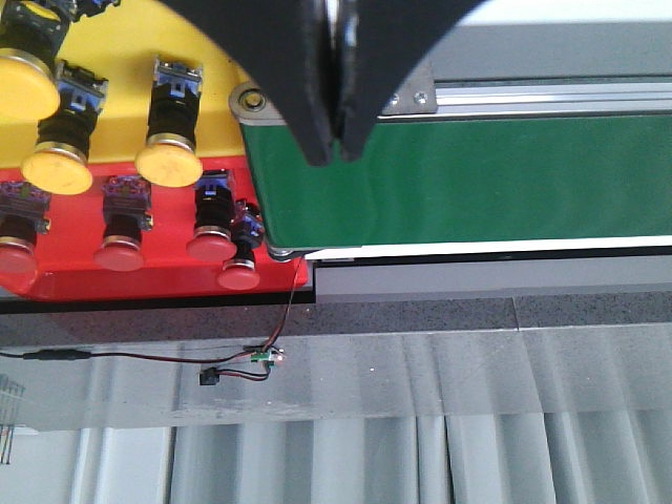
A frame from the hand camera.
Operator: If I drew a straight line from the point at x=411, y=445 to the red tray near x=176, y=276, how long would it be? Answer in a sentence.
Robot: The estimated distance from the red tray near x=176, y=276 to the point at x=411, y=445 is 72.0 centimeters.
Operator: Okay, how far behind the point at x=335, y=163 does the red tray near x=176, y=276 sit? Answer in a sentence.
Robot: With the point at x=335, y=163 set to zero depth, the red tray near x=176, y=276 sits at 27.3 centimeters.
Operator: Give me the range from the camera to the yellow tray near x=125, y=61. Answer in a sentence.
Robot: From the viewpoint of this photo, the yellow tray near x=125, y=61 is 32.9 centimeters away.
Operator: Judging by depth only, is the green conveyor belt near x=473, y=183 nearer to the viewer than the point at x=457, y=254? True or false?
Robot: true
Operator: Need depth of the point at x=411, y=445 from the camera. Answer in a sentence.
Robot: Along the camera's viewing axis, the point at x=411, y=445 is 111.0 centimeters out.
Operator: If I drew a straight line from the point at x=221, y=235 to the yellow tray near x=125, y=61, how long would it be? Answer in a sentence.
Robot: The direct distance between the point at x=221, y=235 and the yellow tray near x=125, y=61 works out to 13.5 centimeters.
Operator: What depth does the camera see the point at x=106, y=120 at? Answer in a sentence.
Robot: From where the picture was taken, the point at x=106, y=120 is about 37.4 centimeters away.
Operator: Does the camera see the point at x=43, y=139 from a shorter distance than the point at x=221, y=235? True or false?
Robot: true
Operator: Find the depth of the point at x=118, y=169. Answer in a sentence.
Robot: Seen from the camera, the point at x=118, y=169 lies at a depth of 38.0 centimeters.
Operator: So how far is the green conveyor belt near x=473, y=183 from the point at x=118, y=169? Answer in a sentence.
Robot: A string stretched from the green conveyor belt near x=473, y=183 to the point at x=118, y=169 would measure 25.4 centimeters.
